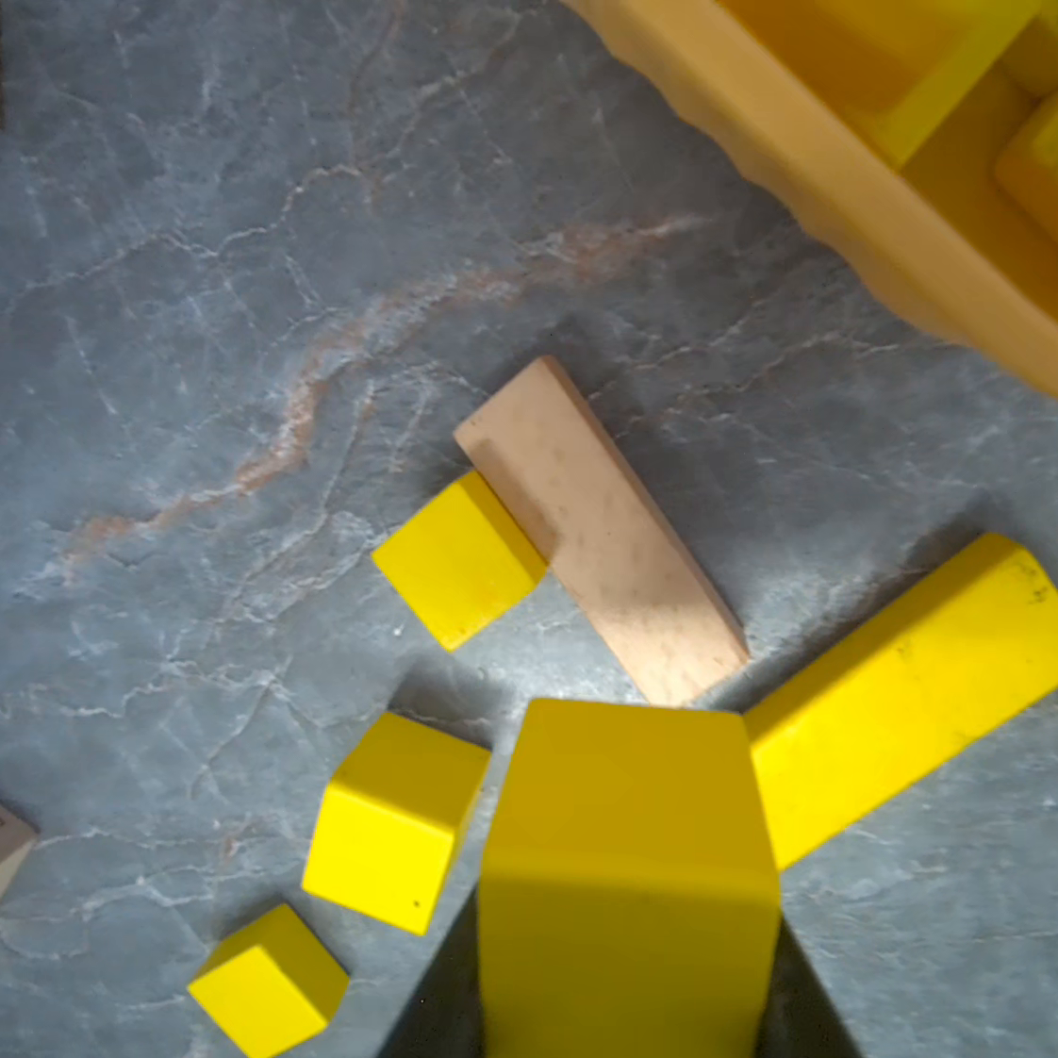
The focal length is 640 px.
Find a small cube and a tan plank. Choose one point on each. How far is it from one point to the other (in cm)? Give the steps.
Small cube: at (456, 558), depth ≈ 12.7 cm
Tan plank: at (601, 538), depth ≈ 13.4 cm
Offset in the image plane ≈ 2.9 cm
Depth offset = 13.4 − 12.7 = 0.7 cm
Total distance = √(offset in the image plane² + depth offset²) = √(2.9² + 0.7²) = 3.0 cm
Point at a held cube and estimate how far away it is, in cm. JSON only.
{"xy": [628, 843], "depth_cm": 6.9}
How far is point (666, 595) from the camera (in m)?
0.14
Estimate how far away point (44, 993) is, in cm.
20.2
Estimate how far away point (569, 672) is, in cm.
15.8
